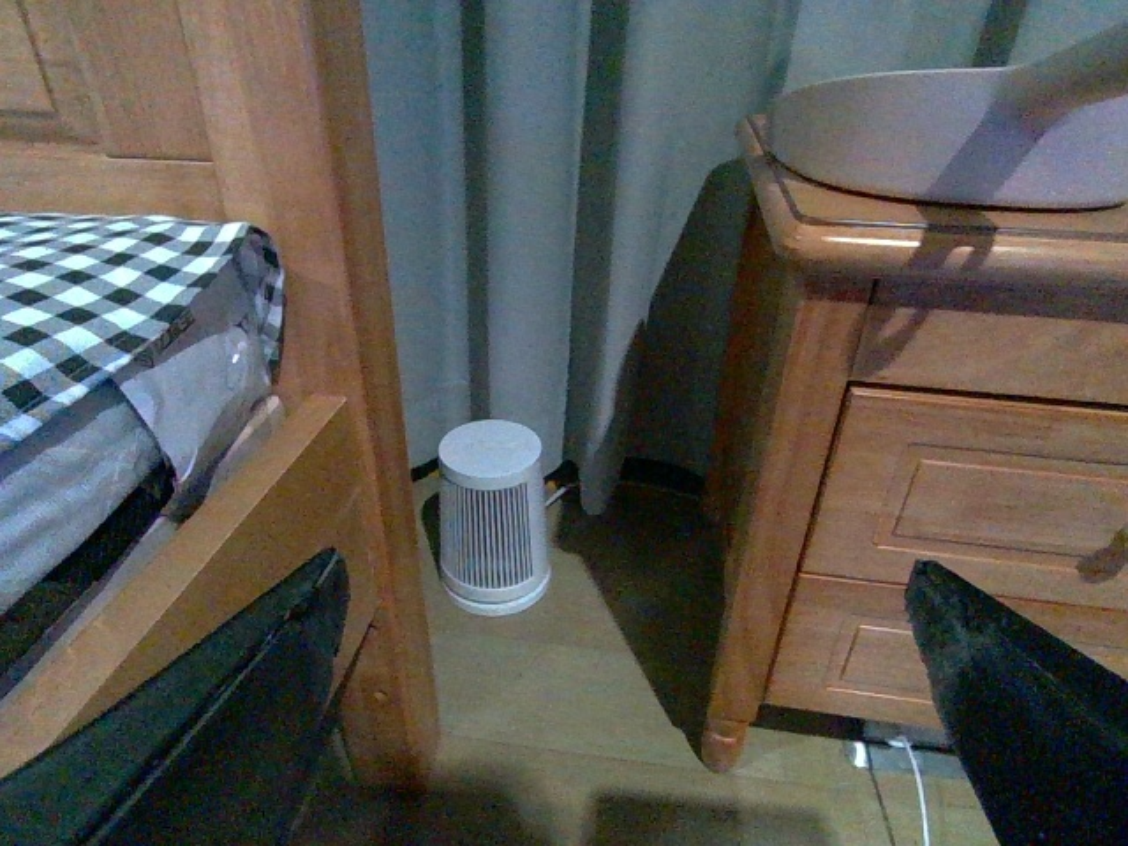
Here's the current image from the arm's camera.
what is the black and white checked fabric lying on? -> the bed mattress
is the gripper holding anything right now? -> No, the jaws are open and there's nothing between them.
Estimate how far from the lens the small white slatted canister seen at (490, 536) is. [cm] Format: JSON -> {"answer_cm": 77}
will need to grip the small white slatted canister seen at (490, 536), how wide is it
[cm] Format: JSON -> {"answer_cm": 12}
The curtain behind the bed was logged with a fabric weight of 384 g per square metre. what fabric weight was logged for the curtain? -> 384 g per square metre
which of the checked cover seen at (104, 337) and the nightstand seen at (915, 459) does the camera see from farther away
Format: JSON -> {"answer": "nightstand"}
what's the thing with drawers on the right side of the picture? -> It's a wooden nightstand.
